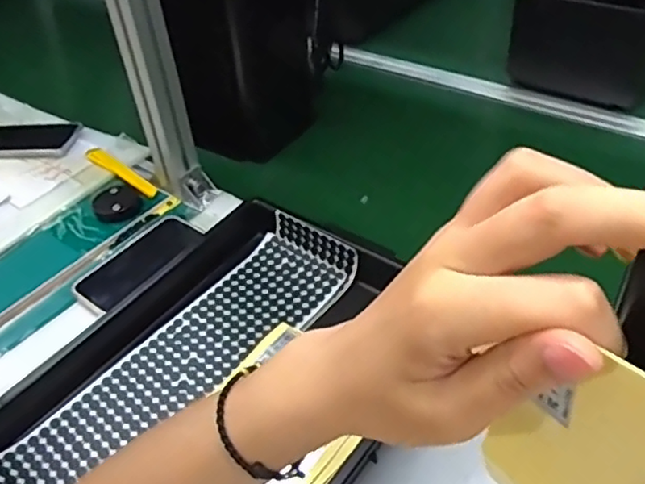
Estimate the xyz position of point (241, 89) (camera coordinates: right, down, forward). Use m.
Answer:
(-0.108, -0.204, 0.822)

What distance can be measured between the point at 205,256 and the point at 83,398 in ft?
0.61

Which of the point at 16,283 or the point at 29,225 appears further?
the point at 29,225

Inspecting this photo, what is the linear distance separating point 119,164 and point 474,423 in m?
0.74

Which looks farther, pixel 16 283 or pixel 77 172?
pixel 77 172

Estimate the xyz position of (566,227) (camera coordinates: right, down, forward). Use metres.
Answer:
(0.064, -0.004, 0.164)

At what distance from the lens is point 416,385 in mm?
199

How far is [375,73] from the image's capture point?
79.0 cm

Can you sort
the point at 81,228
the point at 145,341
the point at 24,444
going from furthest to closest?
the point at 81,228
the point at 145,341
the point at 24,444

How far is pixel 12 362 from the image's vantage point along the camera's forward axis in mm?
632

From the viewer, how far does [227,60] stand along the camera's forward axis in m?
0.79

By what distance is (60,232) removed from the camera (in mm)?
766

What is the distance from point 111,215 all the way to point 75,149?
0.17m

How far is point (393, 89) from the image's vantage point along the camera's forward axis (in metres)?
0.77

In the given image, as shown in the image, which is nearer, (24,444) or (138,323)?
(24,444)

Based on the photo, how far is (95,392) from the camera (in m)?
0.56

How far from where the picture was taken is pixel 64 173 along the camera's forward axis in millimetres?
844

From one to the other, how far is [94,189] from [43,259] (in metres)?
0.13

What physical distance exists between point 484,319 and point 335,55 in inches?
28.14

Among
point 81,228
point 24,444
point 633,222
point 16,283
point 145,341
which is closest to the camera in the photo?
point 633,222

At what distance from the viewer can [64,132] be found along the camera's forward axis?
0.92m

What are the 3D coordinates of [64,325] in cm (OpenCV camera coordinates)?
(-27.9, 9.0, 66.3)

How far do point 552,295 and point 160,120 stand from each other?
2.207 ft
